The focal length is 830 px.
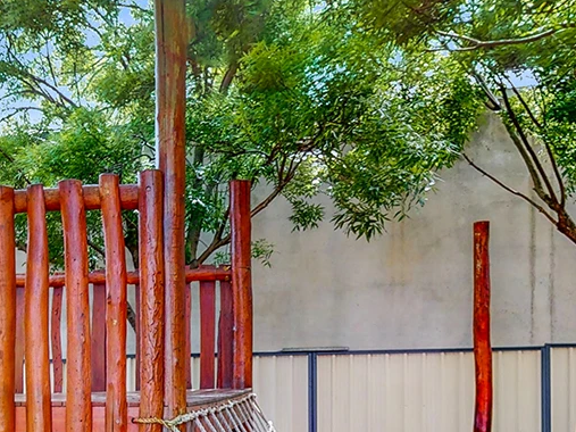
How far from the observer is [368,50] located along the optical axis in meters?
5.51

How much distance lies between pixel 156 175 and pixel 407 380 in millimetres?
4711

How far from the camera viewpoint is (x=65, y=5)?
5.68 m

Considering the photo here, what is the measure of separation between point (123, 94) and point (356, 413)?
329 cm

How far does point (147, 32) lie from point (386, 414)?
371 centimetres

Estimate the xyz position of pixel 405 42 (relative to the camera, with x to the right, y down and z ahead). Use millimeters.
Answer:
(527, -882, 4629)

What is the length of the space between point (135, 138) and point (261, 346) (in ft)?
10.8

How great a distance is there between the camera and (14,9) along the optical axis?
5.19m

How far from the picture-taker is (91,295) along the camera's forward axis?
565cm

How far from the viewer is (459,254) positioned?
27.3 feet

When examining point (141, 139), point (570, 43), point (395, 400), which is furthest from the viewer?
point (395, 400)

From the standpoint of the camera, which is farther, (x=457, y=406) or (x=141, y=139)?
(x=457, y=406)

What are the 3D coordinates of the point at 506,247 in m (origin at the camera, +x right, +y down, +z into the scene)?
(1.84, 0.31, 8.32)

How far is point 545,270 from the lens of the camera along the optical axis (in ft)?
27.3

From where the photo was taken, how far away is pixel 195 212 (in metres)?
5.87

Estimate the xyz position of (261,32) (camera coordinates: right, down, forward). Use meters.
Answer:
(-0.24, -1.20, 5.68)

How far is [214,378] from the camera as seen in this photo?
482cm

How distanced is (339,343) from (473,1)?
3945 millimetres

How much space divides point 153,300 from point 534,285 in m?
5.92

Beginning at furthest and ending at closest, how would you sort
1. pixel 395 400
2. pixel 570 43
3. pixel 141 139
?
pixel 395 400 → pixel 141 139 → pixel 570 43

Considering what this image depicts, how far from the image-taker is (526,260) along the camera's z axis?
8315 millimetres

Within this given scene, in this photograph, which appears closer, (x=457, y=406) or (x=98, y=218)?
(x=98, y=218)

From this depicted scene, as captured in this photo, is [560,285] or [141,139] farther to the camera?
[560,285]
